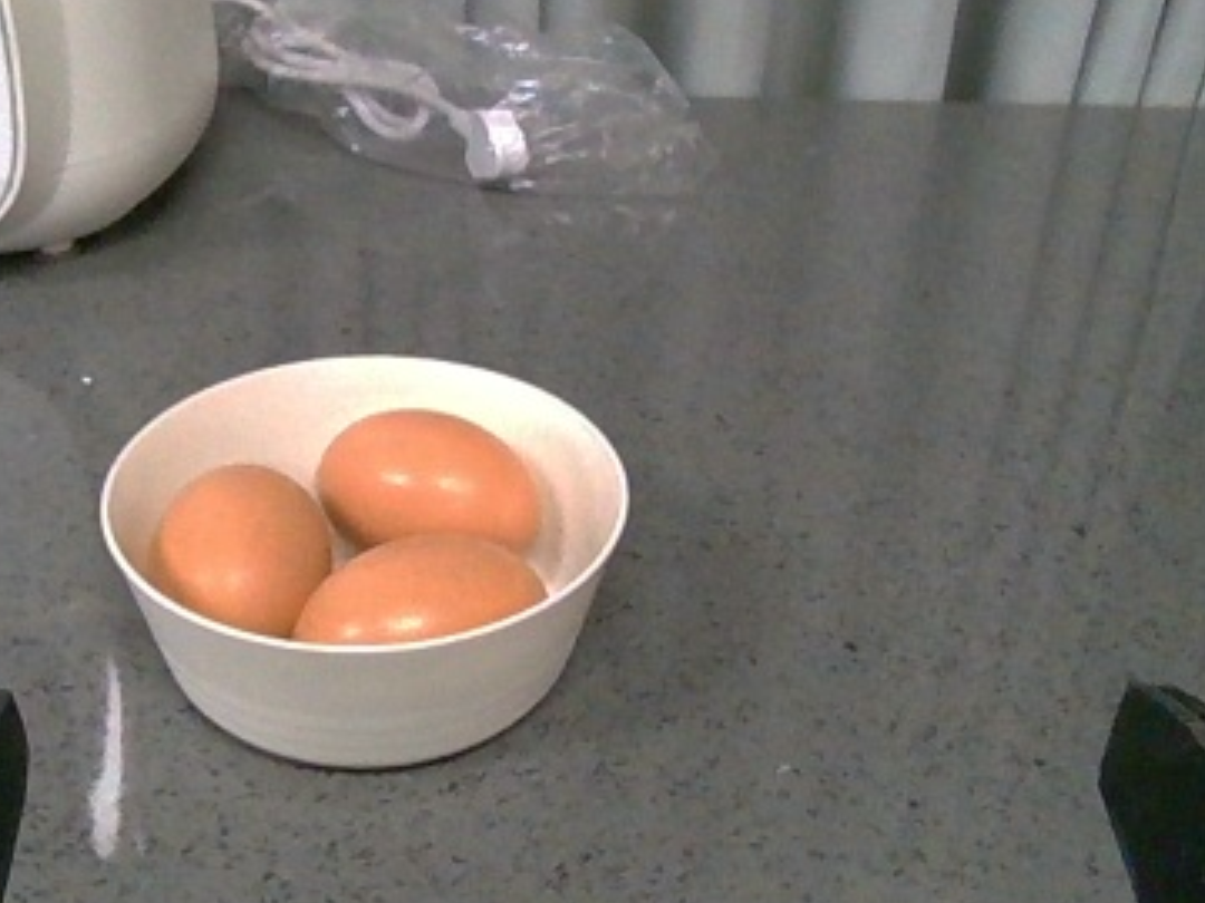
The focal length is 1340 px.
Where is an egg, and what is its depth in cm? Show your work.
Location: (239, 556)
Edge pixels: (170, 508), (316, 582)
Span in pixels = √((316 - 170)² + (582 - 508)²) = 164 px
Real span ≈ 3.9 cm
Distance = focal length · real span / span in pixels = 1340 · 3.9 / 164 = 31.9 cm
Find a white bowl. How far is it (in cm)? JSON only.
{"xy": [416, 700], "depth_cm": 27.3}
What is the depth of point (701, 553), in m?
0.362
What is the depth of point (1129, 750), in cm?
9.8
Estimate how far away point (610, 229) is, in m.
0.559
